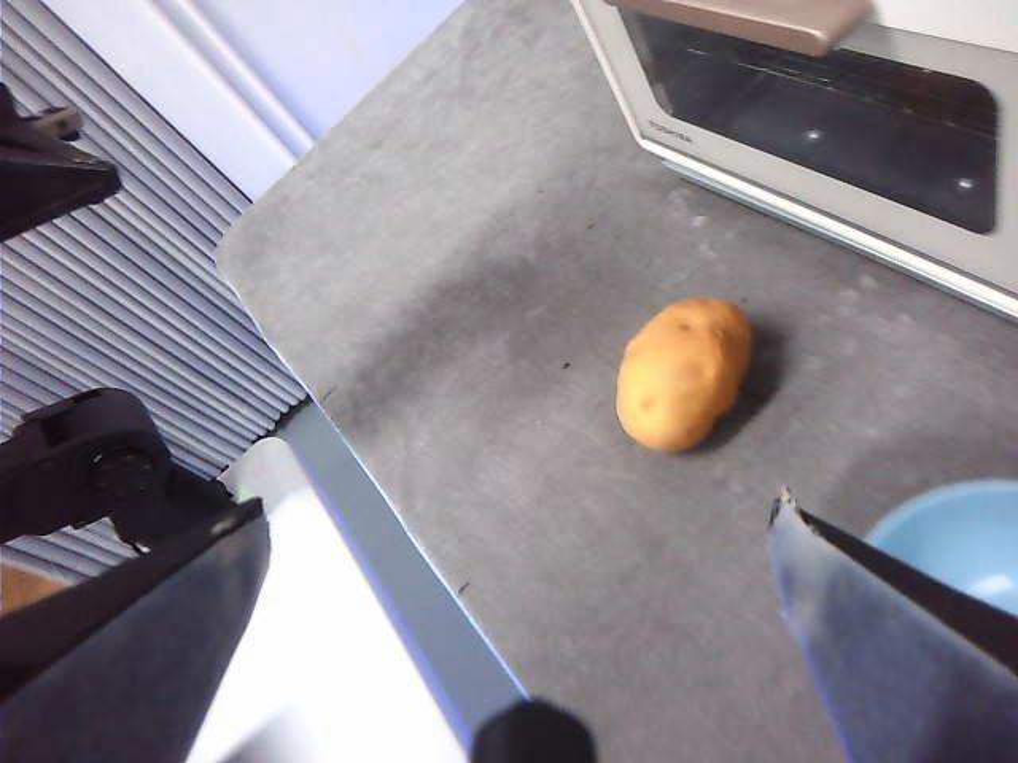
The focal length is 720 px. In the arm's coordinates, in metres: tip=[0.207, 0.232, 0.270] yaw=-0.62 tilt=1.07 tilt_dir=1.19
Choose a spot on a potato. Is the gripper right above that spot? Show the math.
Potato: pixel (684, 374)
Going straight down, the gripper lands at: (742, 762)
Offset right in the image ≈ 0.010 m (measured parallel to the ground, though from here the point appears left of the landing spot)
Offset up in the image ≈ 0.174 m
Image right, in the arm's axes = (cos(yaw), sin(yaw)) = (cos(-0.62), sin(-0.62)) = (0.814, -0.581)
Image up, in the arm's axes = (-sin(yaw), cos(yaw)) = (0.581, 0.814)
Move = offset right × image right + offset up × image up = 0.010 × (0.814, -0.581) + 0.174 × (0.581, 0.814) = (0.109, 0.136) m
Target = tip + move = (0.207, 0.232) + (0.109, 0.136) = (0.316, 0.368) m
Length of the move = √(0.109² + 0.136²) = 0.174 m
Lined up (within 0.02 m)? 0.174 ≥ 0.02, so no
